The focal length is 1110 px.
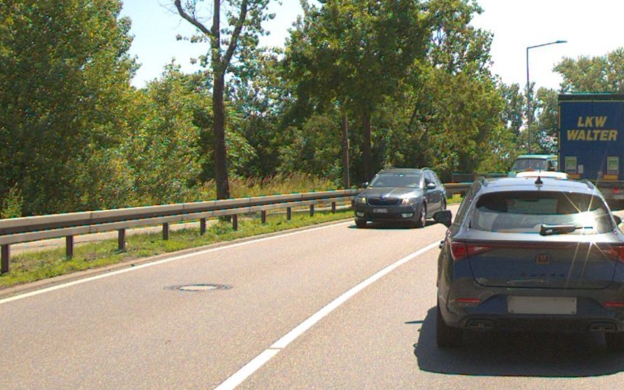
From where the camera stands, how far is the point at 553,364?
8.62m

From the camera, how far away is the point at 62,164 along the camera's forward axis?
29384 mm

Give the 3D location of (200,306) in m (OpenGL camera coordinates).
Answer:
(-1.21, -1.16, -12.44)

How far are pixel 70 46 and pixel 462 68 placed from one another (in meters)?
35.6

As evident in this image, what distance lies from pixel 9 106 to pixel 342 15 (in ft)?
38.7

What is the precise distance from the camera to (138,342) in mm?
9925

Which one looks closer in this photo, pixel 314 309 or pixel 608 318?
pixel 608 318

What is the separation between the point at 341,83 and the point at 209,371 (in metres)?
28.4

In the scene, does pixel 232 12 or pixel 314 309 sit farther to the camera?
pixel 232 12

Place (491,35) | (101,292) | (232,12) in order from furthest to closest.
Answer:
(491,35)
(232,12)
(101,292)

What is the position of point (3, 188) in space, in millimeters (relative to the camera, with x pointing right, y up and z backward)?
(-7154, 159, -27081)

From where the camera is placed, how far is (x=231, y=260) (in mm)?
18249

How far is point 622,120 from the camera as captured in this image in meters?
38.5

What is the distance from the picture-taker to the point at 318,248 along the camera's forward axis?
68.1 feet

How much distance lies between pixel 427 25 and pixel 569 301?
29.6 m

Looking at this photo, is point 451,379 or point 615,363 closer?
point 451,379

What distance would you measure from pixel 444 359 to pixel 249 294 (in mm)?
4895

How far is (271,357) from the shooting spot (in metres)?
9.13

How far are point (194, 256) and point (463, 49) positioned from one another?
43595 millimetres

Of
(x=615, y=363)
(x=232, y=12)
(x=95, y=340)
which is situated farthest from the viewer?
(x=232, y=12)

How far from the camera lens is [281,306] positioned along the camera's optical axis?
486 inches

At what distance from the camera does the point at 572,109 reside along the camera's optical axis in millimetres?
39532

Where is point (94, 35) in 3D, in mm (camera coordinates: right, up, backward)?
(-5252, 3726, -27775)
